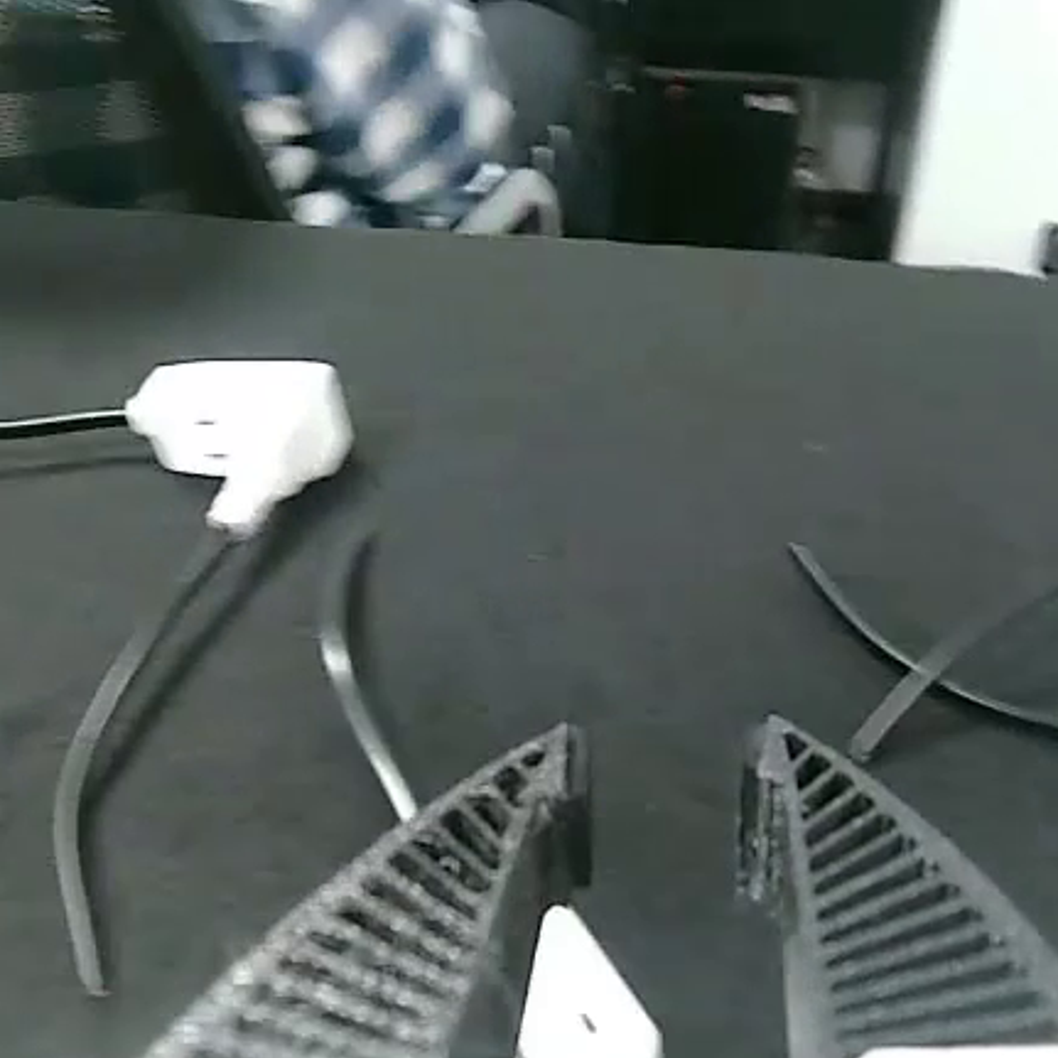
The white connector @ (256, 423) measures five centimetres across.
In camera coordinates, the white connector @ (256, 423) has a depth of thirty centimetres.
